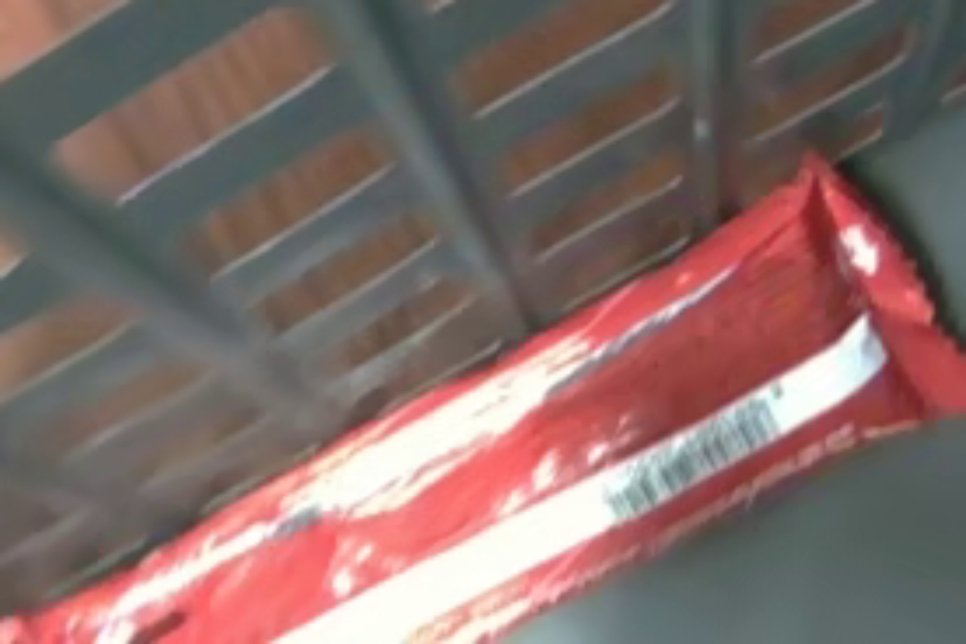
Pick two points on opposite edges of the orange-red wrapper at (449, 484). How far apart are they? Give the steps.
Actual size ≈ 4.1 cm
Endpoints: (406, 407), (525, 617)
Size in pixels = √((525 − 406)² + (617 − 407)²) = 241 px
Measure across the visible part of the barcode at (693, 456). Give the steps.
Actual size ≈ 3.0 cm
Endpoints: (611, 502), (772, 412)
Size in pixels = √((772 − 611)² + (502 − 412)²) = 184 px
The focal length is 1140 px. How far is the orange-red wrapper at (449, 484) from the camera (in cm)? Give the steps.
Depth = focal length × actual size ÷ size in pixels = 1140 × 4.1 ÷ 241 = 19.4 cm
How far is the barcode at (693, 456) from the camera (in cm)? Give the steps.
Depth = focal length × actual size ÷ size in pixels = 1140 × 3.0 ÷ 184 = 18.6 cm
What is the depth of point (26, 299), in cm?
11.4
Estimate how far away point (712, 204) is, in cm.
17.1
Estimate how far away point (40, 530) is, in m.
0.172
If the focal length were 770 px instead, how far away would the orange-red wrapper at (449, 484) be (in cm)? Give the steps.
Depth = focal length × actual size ÷ size in pixels = 770 × 4.1 ÷ 241 = 13.1 cm
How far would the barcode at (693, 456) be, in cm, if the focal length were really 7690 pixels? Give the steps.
Depth = focal length × actual size ÷ size in pixels = 7690 × 3.0 ÷ 184 = 125.4 cm
